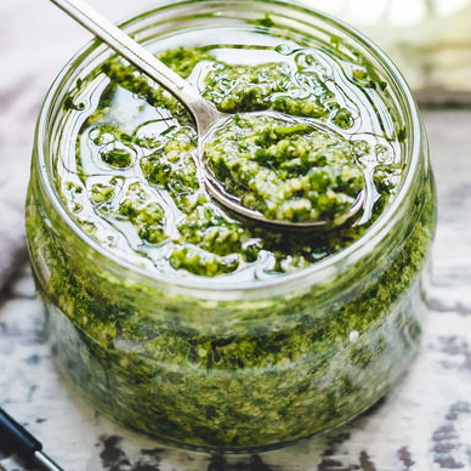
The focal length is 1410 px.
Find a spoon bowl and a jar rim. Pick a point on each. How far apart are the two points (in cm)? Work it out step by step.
Spoon bowl: at (238, 202), depth ≈ 28.2 cm
Jar rim: at (276, 281), depth ≈ 26.7 cm
Difference across the image ≈ 1.6 cm
Depth difference = 28.2 − 26.7 = 1.5 cm
Distance = √(difference across the image² + depth difference²) = √(1.6² + 1.5²) = 2.2 cm
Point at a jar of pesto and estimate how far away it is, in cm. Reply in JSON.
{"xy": [213, 271], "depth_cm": 27.7}
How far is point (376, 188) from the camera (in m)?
0.29
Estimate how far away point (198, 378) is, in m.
0.28
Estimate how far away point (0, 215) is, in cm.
34.9
